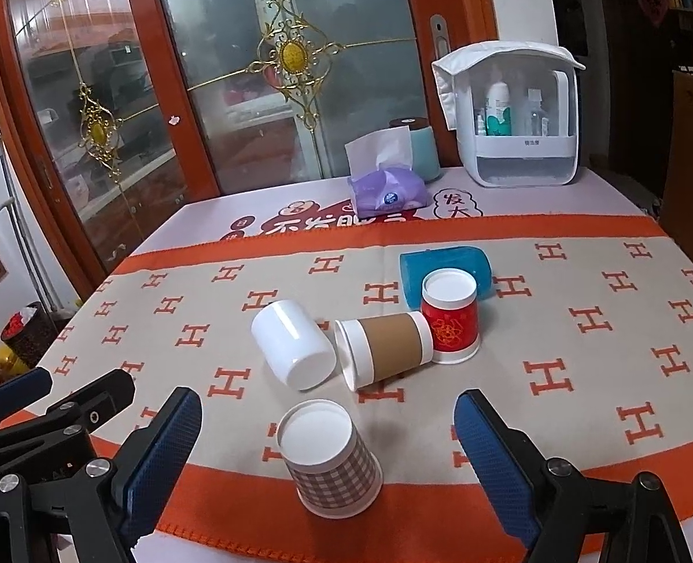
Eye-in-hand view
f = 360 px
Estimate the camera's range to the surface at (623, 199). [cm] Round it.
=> Approximately 58cm.
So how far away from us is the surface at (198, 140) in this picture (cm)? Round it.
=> Approximately 86cm.
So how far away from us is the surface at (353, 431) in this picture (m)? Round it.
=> Approximately 0.22m.
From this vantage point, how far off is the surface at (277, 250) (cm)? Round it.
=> Approximately 61cm.
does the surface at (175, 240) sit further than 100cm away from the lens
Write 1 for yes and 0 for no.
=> 0
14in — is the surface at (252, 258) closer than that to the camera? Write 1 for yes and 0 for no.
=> 0
